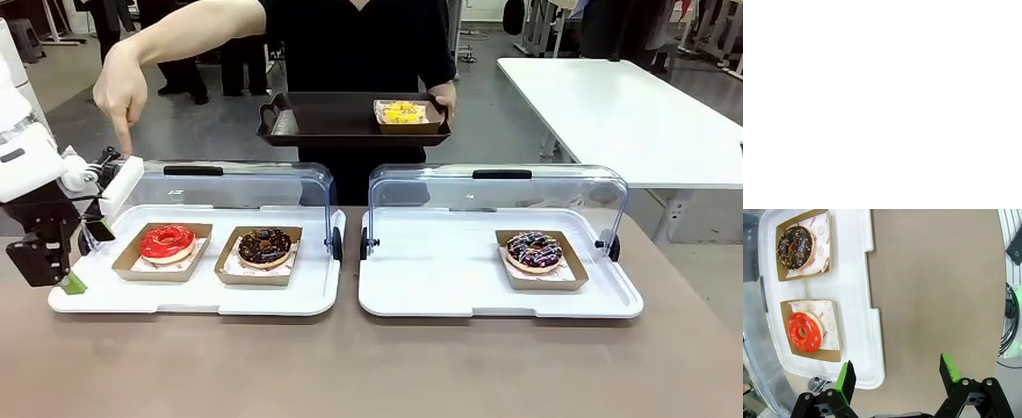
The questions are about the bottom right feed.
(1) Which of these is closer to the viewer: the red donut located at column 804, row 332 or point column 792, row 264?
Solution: Closer: point column 792, row 264
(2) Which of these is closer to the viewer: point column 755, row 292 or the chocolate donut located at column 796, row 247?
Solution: Closer: the chocolate donut located at column 796, row 247
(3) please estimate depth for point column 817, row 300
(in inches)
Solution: Maybe 12.0in.
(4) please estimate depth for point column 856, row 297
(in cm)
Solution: Roughly 29.0cm.
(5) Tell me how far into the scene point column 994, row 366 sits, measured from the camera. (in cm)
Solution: 28.0cm.
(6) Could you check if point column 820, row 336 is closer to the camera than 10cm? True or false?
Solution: False.
